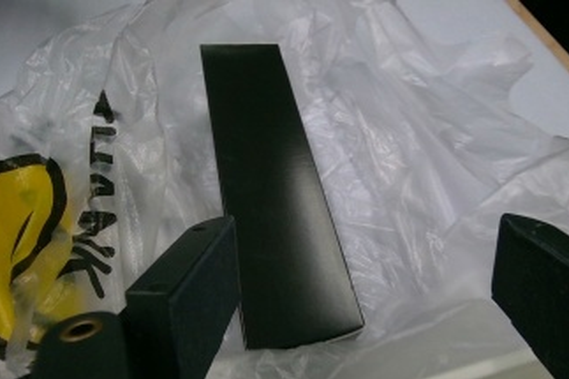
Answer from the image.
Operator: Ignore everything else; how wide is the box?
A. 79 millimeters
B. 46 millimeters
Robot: B
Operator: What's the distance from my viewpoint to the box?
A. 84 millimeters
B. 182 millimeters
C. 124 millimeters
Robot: B
